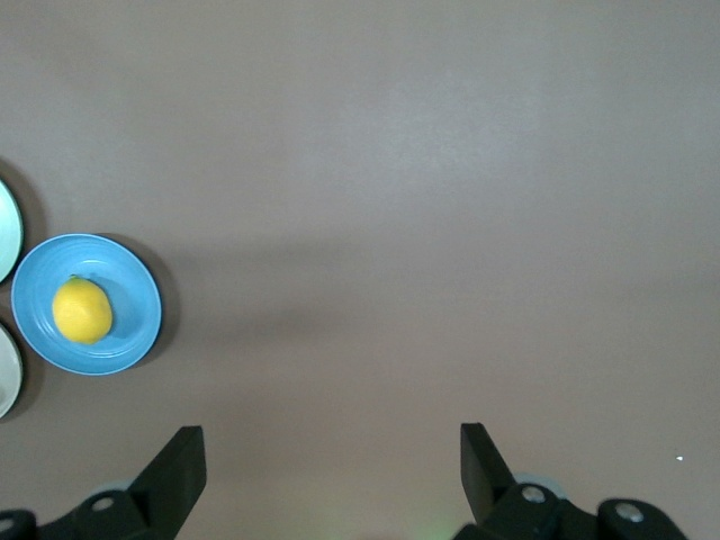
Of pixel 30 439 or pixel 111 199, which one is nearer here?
pixel 111 199

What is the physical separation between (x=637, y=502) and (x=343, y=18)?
1.912 feet

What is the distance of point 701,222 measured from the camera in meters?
0.59

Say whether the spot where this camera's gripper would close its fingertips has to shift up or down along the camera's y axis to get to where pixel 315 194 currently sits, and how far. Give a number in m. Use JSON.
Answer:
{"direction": "up", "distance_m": 0.163}

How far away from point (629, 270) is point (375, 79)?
43.7 cm

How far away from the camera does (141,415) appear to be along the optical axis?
639 mm

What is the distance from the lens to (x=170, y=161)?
0.57m

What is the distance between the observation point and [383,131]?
1.860 ft

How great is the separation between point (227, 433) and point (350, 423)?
0.602 ft

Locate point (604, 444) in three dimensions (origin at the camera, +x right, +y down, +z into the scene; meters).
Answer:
(0.369, 0.264, 0.658)

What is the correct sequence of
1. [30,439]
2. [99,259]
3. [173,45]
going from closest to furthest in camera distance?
[173,45] < [99,259] < [30,439]

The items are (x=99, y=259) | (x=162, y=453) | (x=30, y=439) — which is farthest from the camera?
(x=30, y=439)

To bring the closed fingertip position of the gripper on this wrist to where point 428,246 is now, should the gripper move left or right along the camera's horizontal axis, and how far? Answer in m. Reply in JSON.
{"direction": "right", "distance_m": 0.100}

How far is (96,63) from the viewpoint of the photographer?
0.55m

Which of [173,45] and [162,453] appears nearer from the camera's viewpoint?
[162,453]

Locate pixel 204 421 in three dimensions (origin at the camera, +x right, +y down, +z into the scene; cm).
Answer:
(-23.5, 22.2, 64.2)

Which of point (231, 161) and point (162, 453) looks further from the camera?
point (231, 161)

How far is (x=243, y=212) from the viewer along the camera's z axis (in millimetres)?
584

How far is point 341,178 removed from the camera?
0.58 meters

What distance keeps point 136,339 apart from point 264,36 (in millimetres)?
437

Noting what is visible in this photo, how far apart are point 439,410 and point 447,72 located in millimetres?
468

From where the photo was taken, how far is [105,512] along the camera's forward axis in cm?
9.9

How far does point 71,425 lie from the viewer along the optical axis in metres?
0.64

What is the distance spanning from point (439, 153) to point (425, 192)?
0.05m

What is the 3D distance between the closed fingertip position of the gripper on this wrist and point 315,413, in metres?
0.50

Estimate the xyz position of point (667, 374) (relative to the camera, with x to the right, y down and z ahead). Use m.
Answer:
(0.451, 0.151, 0.638)

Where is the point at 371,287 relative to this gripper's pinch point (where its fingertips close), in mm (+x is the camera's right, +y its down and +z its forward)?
(24, -38, 442)
